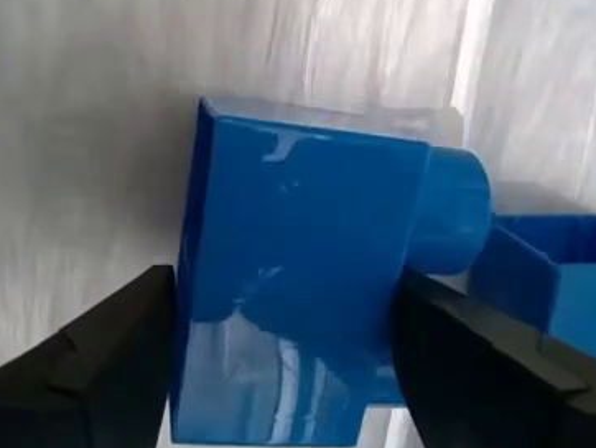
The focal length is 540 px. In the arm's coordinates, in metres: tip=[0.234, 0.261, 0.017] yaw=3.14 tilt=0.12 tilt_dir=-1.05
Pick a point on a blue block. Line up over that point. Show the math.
Blue block: pixel (198, 320)
Going straight down, the gripper lands at: (282, 294)
Error right in the image ~ -0.015 m
Error up in the image ~ 0.003 m
Image right, in the arm's axes = (cos(yaw), sin(yaw)) = (cos(3.14), sin(3.14)) = (-1.000, 0.002)
Image up, in the arm's axes = (-sin(yaw), cos(yaw)) = (-0.002, -1.000)
Move = error right * image right + error up * image up = -0.015 * (-1.000, 0.002) + 0.003 * (-0.002, -1.000) = (0.015, -0.003) m
Goal = tip + move = (0.234, 0.261) + (0.015, -0.003) = (0.249, 0.258) m
Distance to move = sqrt(0.015**2 + (-0.003)**2) = 0.015 m
Lined up before moving (within 0.02 m)? 0.015 < 0.02, so yes
